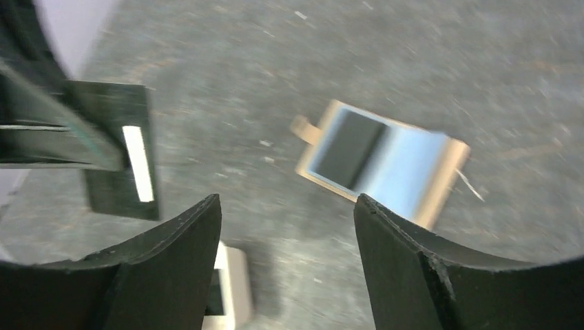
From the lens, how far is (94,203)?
0.625ft

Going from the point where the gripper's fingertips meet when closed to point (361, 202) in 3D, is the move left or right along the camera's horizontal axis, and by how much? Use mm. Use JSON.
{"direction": "right", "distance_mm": 34}

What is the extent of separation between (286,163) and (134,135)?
0.224 meters

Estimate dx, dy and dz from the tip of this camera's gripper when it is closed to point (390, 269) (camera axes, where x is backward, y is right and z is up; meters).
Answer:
(0.055, 0.034, -0.016)

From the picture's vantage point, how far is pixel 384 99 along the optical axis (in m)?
0.353

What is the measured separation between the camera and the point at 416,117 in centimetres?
33.4

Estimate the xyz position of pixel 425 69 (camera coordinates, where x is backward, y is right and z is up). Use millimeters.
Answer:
(-344, 157, 112)

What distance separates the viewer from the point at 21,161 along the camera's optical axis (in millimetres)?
171

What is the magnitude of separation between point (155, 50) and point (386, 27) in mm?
405

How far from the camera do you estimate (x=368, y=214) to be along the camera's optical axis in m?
0.120

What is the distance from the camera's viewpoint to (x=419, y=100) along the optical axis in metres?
0.338

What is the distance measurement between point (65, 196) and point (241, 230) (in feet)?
1.228

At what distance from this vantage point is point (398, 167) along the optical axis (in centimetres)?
31.2

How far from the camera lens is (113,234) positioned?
46.0cm

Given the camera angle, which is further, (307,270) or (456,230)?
(307,270)

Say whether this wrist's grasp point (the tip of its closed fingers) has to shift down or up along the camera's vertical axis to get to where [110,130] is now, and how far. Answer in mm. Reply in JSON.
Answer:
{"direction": "up", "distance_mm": 38}

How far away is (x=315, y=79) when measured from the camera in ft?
1.302

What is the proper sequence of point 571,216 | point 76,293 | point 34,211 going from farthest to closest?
point 34,211 → point 571,216 → point 76,293

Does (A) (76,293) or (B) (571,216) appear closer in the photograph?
(A) (76,293)

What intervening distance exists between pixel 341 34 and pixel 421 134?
0.183 metres

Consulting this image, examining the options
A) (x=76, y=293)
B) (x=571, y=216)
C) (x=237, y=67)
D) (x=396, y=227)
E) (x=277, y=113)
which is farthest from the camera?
(x=237, y=67)

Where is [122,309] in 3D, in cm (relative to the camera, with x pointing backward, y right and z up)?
(-6.2, -3.5, -3.0)

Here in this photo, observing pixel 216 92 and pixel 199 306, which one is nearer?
pixel 199 306

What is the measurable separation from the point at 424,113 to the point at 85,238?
537mm

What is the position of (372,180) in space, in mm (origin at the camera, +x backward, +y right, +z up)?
(-324, 89, -16)

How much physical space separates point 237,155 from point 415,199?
0.234m

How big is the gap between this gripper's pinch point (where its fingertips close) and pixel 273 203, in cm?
22.5
